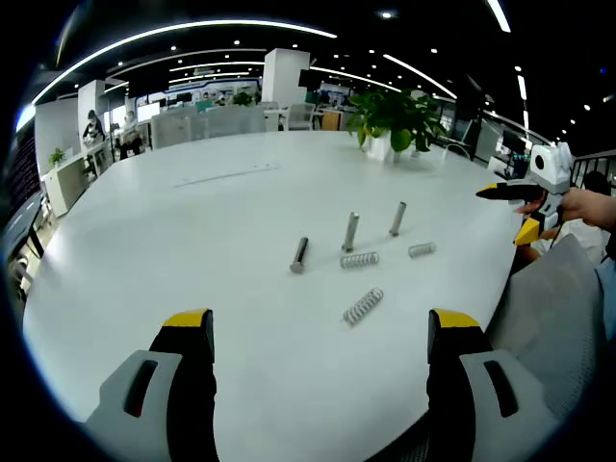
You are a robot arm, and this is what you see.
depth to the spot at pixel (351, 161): 0.661m
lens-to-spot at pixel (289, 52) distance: 3.825m
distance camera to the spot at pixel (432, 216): 0.394m
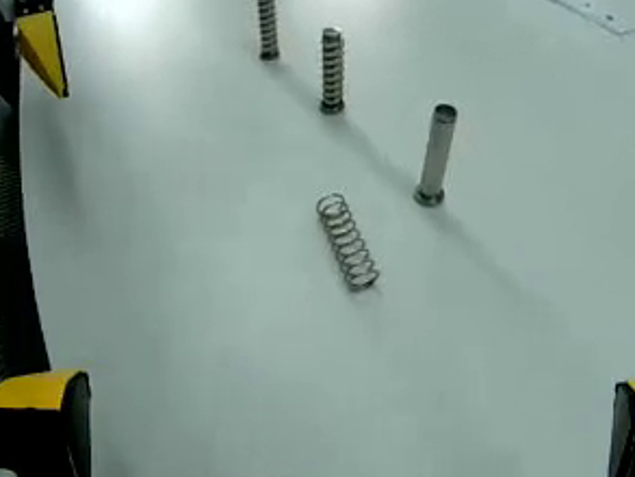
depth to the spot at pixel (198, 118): 0.302m
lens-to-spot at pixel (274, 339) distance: 0.201m
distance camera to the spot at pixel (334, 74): 0.277m
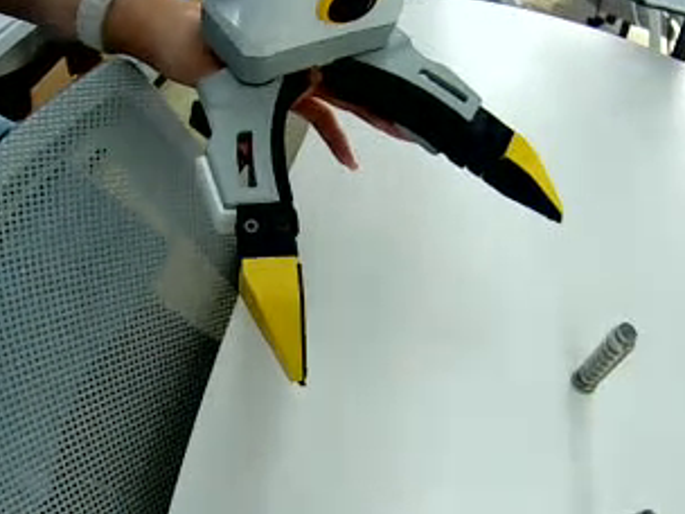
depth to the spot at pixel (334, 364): 0.260m
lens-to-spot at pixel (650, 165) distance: 0.387m
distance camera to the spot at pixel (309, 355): 0.263m
